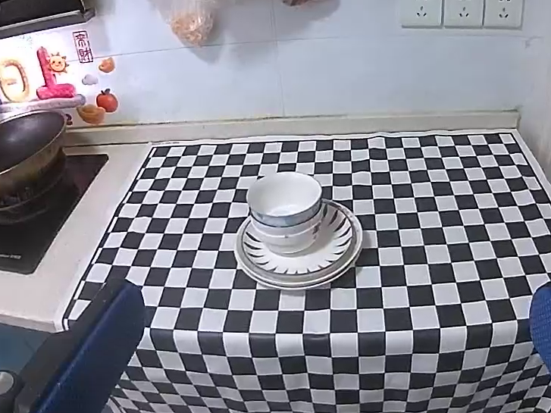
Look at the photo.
Would the claim that the checkered cloth near (416, 344) is smaller than the white bowl near (282, 201) be incorrect for the real objects?
Answer:
yes
Moving sideways at a steady speed, the wall socket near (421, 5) would exit the picture quickest by heading which way, right or left?
Answer:
right
If a report wrongly lists one of the checkered cloth near (416, 344) or the white bowl near (282, 201) as the smaller, which one does it list?
Answer:
the checkered cloth
The checkered cloth near (416, 344) never gets reached by a sideways scan starting at the image centre if the scan goes which way, left or right?
Answer:
left
